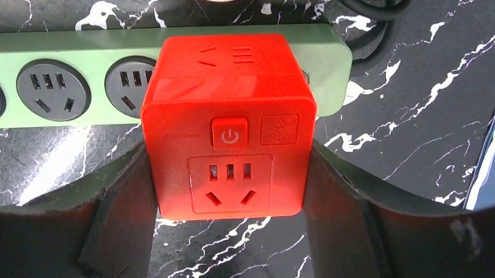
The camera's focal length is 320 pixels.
Turn the picture upside down. Is the red cube adapter now to the left or right of the power strip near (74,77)?
Left
If a scanner swept across the photo starting from its left edge, which would it reach first, the red cube adapter or the power strip?
The power strip
Of the statements the power strip is nearer or the red cube adapter is nearer, regarding closeness to the lens, which one holds?
The red cube adapter is nearer
